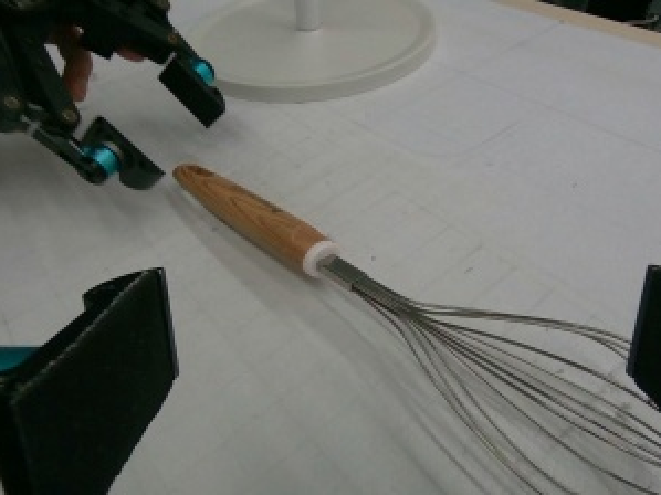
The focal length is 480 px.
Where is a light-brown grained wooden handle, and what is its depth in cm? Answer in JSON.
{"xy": [268, 226], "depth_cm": 21.5}
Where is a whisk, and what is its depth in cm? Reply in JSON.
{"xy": [562, 420], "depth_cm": 16.6}
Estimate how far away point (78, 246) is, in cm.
24.6
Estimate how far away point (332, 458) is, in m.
0.162
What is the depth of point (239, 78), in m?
0.345
